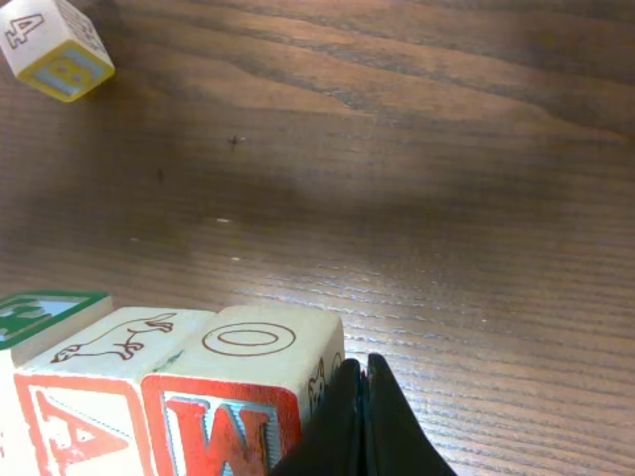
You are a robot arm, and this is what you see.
quick check: the spot at column 396, row 431 or the spot at column 188, row 106 closer to cam?
=> spot at column 396, row 431
How far is the spot at column 426, row 216 to the spot at column 188, row 106, in centimeters? Number only.
=> 11.8
Compute the depth of the spot at column 457, row 160 in camera coordinates. In centimeters, please. Number only.
=> 17.2
Find the distance between the spot at column 220, row 269 and the camera. In centimeters, please. Number only.
=> 19.0
Depth of the spot at column 352, row 44 from the viewer, in centimeters? Number only.
=> 18.5
How far does the camera sit from the spot at column 426, row 216, in centimeters? Number only.
=> 17.3
Estimate how far the spot at column 220, row 269 lies from the spot at column 396, row 431 in the physical scene. In centimeters, please. Number only.
=> 13.9
Quick one: depth of the spot at column 630, row 27, in centimeters? Number only.
=> 16.1
